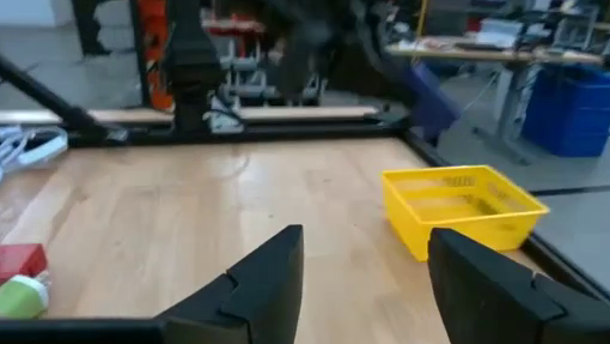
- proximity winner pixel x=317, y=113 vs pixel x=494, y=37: pixel x=317, y=113
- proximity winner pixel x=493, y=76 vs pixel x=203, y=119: pixel x=203, y=119
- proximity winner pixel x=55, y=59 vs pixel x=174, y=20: pixel x=174, y=20
